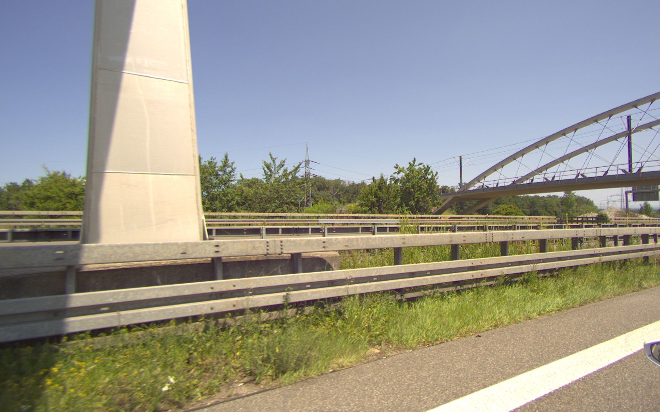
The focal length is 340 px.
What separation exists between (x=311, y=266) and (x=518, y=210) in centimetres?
4541

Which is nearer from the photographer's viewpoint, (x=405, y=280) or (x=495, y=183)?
(x=405, y=280)

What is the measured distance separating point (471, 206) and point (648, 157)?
37845mm

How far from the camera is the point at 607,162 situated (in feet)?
127

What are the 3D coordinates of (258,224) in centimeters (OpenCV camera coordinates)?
(-141, 29, 643)

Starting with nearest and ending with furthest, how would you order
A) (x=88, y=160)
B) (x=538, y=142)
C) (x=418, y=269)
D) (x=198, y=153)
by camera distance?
(x=88, y=160) < (x=418, y=269) < (x=198, y=153) < (x=538, y=142)

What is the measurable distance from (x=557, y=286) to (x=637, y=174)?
1650 inches

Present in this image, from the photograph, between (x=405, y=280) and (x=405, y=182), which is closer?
(x=405, y=280)

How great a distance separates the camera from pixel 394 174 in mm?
35081

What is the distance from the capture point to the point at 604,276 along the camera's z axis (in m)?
6.80

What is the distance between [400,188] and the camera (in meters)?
34.5

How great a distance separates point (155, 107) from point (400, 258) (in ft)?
13.2

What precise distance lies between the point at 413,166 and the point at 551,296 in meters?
29.3

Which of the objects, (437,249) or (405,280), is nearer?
(405,280)

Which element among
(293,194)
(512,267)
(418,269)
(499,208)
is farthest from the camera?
(499,208)

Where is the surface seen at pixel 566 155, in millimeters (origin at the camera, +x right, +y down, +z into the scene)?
(37265, -8083, 53960)

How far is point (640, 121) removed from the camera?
44.1 metres

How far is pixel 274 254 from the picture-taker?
14.1 feet

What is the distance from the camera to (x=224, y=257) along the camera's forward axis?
156 inches

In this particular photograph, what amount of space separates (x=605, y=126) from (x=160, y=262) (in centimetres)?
5043

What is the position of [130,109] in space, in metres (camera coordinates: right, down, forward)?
(-2.36, -1.11, 3.96)

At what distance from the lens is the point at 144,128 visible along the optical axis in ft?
13.2

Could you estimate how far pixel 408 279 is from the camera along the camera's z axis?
472cm
